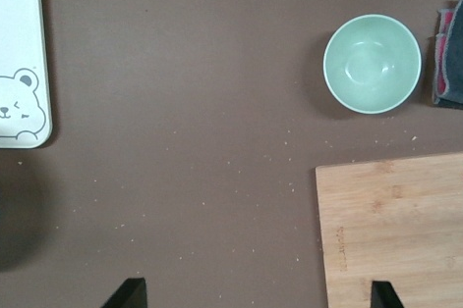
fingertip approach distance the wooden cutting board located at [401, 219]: 36.1 centimetres.
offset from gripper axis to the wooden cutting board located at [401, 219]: 17.4 centimetres to the right / 7.8 centimetres down.
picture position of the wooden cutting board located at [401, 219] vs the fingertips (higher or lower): Higher.
